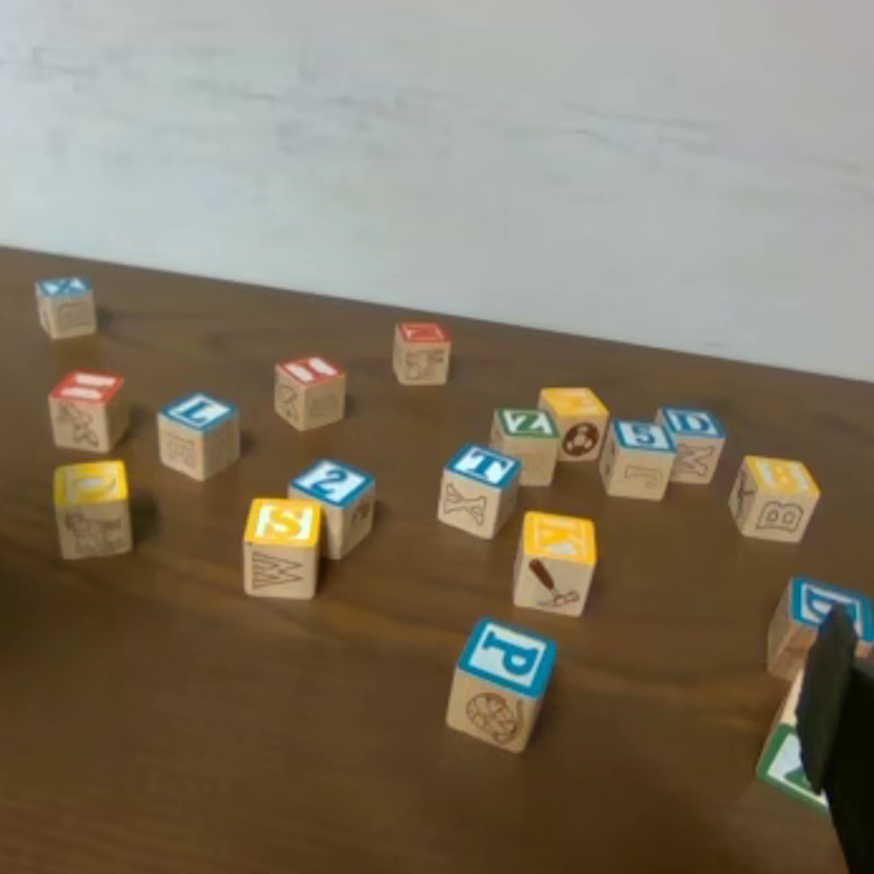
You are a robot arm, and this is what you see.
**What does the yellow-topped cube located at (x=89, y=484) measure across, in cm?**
2.9 cm

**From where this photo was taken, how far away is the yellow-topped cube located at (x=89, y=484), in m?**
0.354 m

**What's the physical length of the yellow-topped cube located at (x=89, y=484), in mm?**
41 mm

